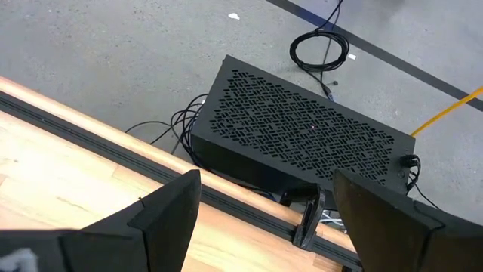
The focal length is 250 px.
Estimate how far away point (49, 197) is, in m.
0.280
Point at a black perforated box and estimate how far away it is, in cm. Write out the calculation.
Position in the image: (303, 136)
Edges: (202, 105), (403, 194)
Span in the image = sqrt((403 - 202)^2 + (194 - 105)^2) = 220 px
True span: about 59.8 cm
Depth = focal length * true span / span in the image = 250 * 59.8 / 220 = 68.0 cm
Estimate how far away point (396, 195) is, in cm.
7.7
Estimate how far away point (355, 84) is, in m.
1.427
